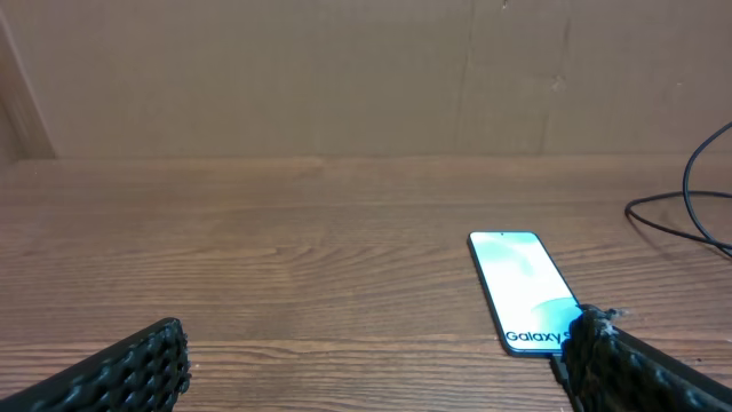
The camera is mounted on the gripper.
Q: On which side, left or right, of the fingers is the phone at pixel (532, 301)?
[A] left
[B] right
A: B
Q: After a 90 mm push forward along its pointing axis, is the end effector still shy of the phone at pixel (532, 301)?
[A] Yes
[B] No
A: A
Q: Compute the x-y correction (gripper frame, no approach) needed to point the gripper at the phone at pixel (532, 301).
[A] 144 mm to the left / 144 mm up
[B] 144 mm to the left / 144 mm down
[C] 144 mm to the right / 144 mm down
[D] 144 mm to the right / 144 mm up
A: C
